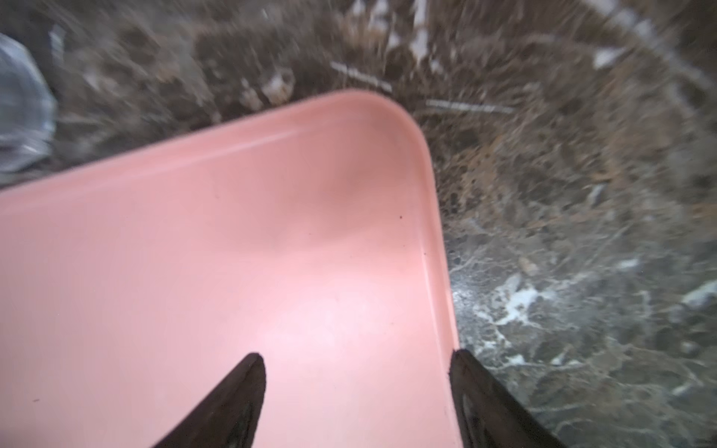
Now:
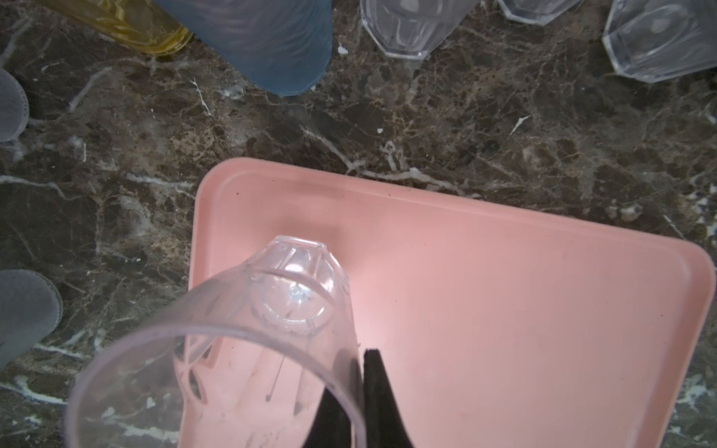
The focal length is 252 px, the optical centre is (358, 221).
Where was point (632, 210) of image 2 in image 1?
[278, 81]
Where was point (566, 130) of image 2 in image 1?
[118, 14]
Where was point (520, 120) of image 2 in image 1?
[53, 36]
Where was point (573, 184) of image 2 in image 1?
[177, 90]
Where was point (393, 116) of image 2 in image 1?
out of view
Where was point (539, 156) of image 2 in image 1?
[110, 74]
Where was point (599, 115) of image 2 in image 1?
out of view
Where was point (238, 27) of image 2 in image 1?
out of view
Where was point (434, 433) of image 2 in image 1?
out of view
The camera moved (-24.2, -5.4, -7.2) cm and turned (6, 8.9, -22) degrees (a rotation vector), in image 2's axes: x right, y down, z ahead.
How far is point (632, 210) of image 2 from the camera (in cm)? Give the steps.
Match in image 1: (278, 81)
Lens distortion: small, but non-square pixels can throw off triangulation
Estimated depth ~ 19.3 cm
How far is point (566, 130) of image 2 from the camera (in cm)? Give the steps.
Match in image 1: (118, 14)
Lens distortion: small, but non-square pixels can throw off triangulation
Estimated depth ~ 18.4 cm
